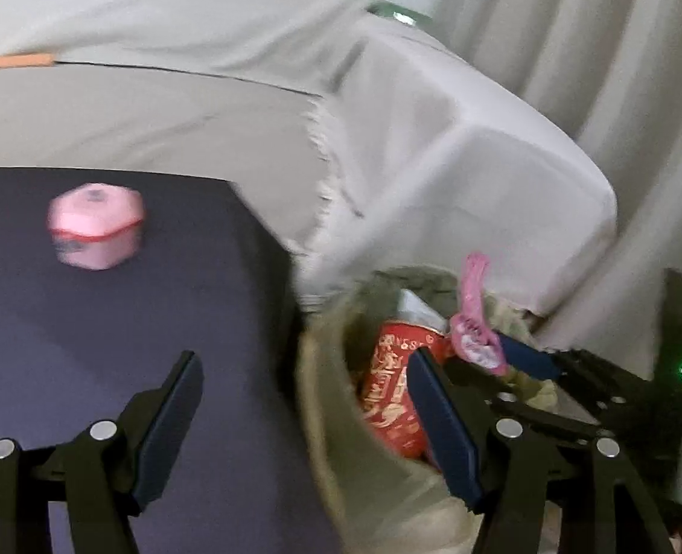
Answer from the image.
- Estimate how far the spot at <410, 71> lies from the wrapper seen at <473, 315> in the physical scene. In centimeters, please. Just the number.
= 33.6
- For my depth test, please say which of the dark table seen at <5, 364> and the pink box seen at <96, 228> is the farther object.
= pink box
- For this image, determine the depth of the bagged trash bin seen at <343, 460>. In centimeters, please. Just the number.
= 21.9
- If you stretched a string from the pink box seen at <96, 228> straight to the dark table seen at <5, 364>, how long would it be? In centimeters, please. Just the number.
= 10.8
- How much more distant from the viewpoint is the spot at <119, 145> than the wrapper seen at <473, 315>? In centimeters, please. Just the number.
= 15.8
